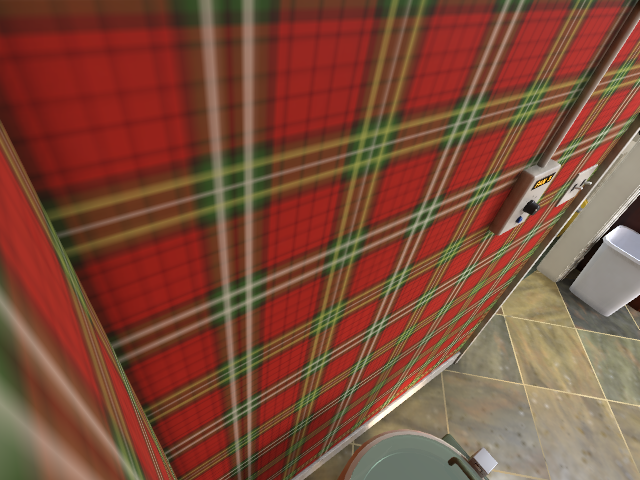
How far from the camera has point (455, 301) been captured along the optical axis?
1.119 meters

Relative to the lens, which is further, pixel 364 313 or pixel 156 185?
pixel 364 313

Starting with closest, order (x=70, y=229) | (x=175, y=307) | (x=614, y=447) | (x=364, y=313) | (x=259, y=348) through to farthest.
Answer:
(x=70, y=229)
(x=175, y=307)
(x=259, y=348)
(x=364, y=313)
(x=614, y=447)

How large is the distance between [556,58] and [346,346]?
614mm

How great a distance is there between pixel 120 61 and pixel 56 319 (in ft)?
0.530

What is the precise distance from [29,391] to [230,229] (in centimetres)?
29.3

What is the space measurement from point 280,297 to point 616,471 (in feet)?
6.577

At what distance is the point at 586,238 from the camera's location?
86.49 inches

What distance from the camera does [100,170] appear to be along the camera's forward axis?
24.9 cm

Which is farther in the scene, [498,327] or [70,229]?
[498,327]

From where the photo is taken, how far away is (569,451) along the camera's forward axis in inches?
65.71

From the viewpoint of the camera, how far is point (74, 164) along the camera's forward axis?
23.7 centimetres

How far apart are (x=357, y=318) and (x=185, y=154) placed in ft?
1.697

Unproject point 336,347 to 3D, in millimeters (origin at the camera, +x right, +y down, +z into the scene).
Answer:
(33, 217, 750)

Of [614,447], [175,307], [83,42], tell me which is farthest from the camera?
[614,447]

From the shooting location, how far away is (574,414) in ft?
5.903

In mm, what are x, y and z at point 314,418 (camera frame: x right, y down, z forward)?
(-15, 483, 1007)

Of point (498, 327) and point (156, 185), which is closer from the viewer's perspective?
point (156, 185)

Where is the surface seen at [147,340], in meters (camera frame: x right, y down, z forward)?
(-0.181, 0.105, 0.389)

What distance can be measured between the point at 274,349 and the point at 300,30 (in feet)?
1.495

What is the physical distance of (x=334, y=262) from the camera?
522 mm

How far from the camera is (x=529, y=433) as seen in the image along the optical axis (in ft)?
5.590

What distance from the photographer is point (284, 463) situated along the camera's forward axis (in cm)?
113.7
